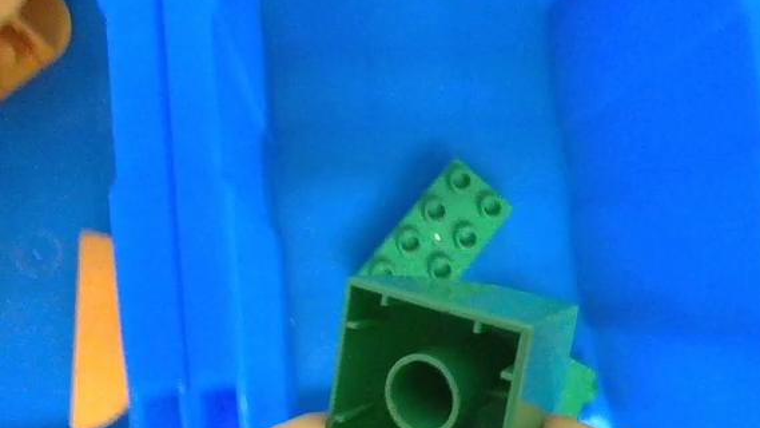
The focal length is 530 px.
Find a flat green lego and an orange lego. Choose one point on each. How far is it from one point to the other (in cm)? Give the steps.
Flat green lego: at (448, 224), depth ≈ 20.8 cm
Orange lego: at (100, 331), depth ≈ 17.0 cm
Offset in the image plane ≈ 12.1 cm
Depth offset = 20.8 − 17.0 = 3.8 cm
Total distance = √(offset in the image plane² + depth offset²) = √(12.1² + 3.8²) = 12.7 cm
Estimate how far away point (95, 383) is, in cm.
16.9
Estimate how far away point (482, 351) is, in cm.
9.7
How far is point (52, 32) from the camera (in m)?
0.197
